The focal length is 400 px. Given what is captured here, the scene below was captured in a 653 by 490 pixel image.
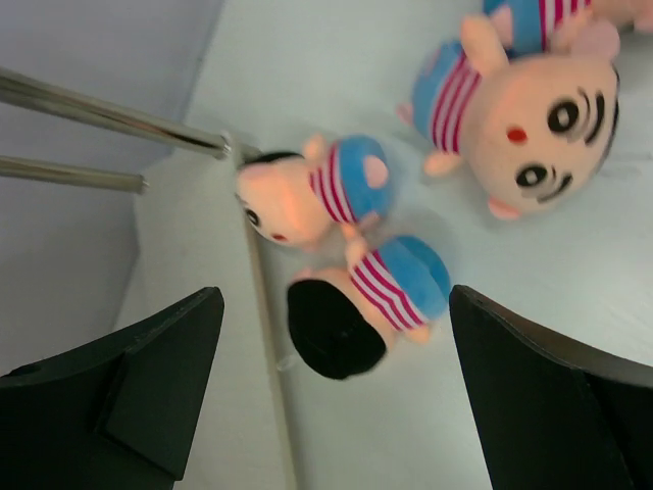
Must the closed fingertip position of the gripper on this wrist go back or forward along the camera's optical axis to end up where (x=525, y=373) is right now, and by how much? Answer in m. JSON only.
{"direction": "back", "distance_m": 0.060}

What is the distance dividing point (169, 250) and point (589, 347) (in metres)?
0.523

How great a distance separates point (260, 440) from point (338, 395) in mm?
101

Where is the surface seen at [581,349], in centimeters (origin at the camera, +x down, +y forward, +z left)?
(2.3, 8.7, -5.5)

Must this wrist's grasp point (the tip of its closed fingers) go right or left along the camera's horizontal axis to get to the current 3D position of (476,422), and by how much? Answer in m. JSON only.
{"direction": "right", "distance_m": 0.044}

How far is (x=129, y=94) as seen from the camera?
0.559 m

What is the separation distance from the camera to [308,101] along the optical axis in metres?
0.497

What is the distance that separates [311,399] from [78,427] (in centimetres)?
45.4

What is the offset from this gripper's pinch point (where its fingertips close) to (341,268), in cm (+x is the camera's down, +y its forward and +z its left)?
(0.5, 26.3, -0.9)

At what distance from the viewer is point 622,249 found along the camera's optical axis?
0.333 meters

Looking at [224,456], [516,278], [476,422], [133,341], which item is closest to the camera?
[133,341]

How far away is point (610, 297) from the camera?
0.337 metres

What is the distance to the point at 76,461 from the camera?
0.228ft

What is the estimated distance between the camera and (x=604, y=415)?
0.063 m

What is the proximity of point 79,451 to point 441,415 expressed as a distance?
1.322ft

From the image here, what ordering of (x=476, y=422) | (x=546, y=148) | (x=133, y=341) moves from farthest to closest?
(x=546, y=148)
(x=476, y=422)
(x=133, y=341)

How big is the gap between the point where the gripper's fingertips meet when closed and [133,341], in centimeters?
7.4

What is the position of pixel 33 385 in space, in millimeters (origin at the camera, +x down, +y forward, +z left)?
(22, 61, 46)

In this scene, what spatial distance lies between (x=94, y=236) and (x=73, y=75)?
0.786 feet

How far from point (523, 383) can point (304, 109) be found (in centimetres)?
46.3

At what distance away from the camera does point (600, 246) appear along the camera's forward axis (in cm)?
34.1

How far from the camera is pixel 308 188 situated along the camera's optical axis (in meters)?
0.397

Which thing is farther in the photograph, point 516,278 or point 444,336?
point 444,336

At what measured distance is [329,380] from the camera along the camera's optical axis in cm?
48.1

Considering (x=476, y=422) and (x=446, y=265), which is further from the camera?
(x=446, y=265)

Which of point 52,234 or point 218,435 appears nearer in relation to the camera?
point 218,435

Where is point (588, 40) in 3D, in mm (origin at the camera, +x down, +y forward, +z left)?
(-146, 280, -182)
